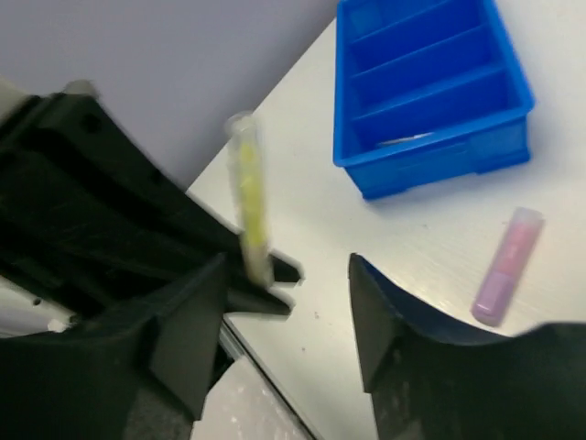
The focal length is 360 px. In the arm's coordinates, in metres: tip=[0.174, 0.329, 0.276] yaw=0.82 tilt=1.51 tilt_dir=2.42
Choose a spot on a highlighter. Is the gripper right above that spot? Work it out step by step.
Highlighter: at (247, 197)
Spot straight below the gripper: (286, 263)
Gap right in the picture ≈ 0.014 m (measured in the arm's xy plane; from this camera angle, the point appears left of the landing spot)
Gap up in the picture ≈ -0.003 m
Picture right, in the arm's axes = (cos(yaw), sin(yaw)) = (cos(0.82), sin(0.82)) = (0.682, 0.731)
Picture up, in the arm's axes = (-sin(yaw), cos(yaw)) = (-0.731, 0.682)
Move = gap right × picture right + gap up × picture up = 0.014 × (0.682, 0.731) + (-0.003) × (-0.731, 0.682) = (0.012, 0.008) m
Target = tip + move = (0.174, 0.329) + (0.012, 0.008) = (0.186, 0.337) m
Length of the move = √(0.012² + 0.008²) = 0.014 m
Lined up (within 0.02 m)? 0.014 < 0.02, so yes
